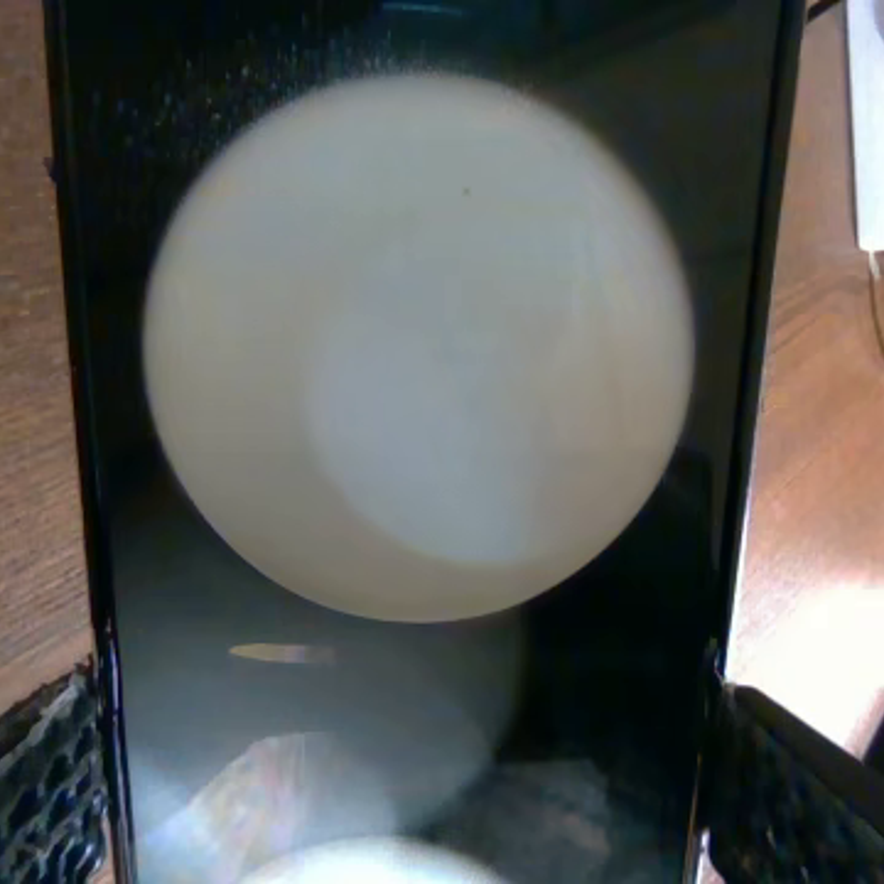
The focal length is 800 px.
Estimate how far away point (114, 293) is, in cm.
8.0
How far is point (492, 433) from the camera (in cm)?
8.6
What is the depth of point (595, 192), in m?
0.081
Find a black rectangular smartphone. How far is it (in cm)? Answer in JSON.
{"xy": [467, 735], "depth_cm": 9.3}
